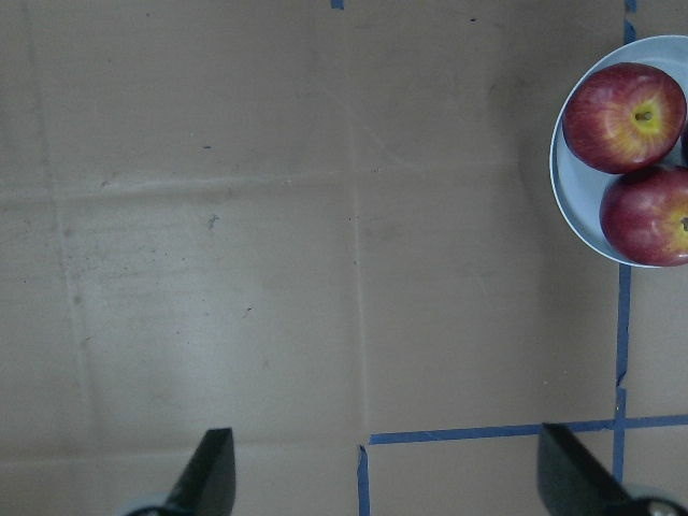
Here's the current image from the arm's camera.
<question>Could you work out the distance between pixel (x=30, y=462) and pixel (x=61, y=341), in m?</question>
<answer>0.12 m</answer>
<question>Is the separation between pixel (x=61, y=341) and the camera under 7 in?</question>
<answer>no</answer>
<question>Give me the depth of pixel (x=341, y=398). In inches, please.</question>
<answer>17 in</answer>
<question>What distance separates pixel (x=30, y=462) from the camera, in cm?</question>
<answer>45 cm</answer>
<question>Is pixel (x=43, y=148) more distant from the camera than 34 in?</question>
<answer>no</answer>
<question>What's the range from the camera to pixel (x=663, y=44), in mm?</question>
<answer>386 mm</answer>
